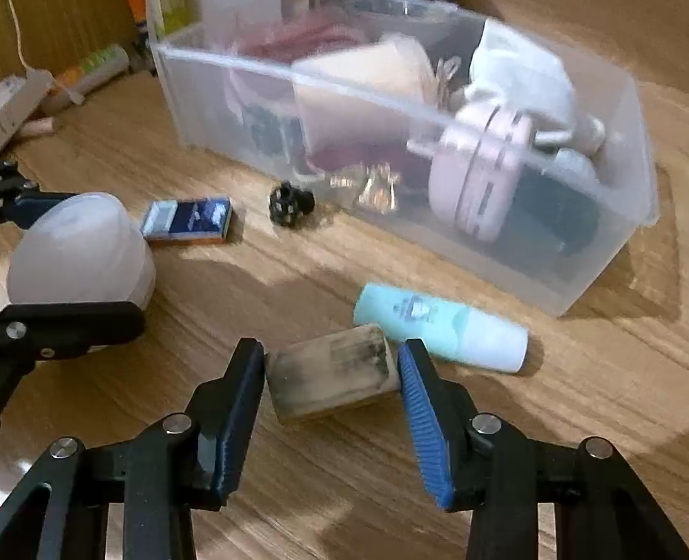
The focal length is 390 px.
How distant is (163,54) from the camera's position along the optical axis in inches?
6.74

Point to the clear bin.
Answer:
(554,261)

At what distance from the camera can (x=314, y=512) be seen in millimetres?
117

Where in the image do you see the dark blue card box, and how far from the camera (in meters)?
[190, 221], 0.186 meters

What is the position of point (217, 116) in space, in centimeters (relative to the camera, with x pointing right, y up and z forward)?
(-7.0, 9.1, 19.4)

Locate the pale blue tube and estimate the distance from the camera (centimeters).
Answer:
(438, 324), 14.5 centimeters

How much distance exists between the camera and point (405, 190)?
0.536ft

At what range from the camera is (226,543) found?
0.11 m

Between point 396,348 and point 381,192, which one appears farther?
point 381,192

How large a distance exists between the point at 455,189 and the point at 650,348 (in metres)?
0.13

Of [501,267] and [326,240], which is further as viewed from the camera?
[326,240]

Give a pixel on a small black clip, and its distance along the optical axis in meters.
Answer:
(291, 202), 0.185 meters

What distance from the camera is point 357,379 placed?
115 millimetres

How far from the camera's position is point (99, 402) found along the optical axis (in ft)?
0.44

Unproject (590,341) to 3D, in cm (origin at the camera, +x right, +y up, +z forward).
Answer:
(11.4, -3.0, 15.3)

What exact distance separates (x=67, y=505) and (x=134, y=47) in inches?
18.88

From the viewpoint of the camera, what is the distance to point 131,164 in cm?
22.8

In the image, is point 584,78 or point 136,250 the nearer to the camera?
point 136,250

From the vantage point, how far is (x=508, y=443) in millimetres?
71

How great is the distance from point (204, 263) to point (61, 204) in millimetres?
75

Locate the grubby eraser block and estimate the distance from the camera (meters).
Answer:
[331,372], 0.116 meters
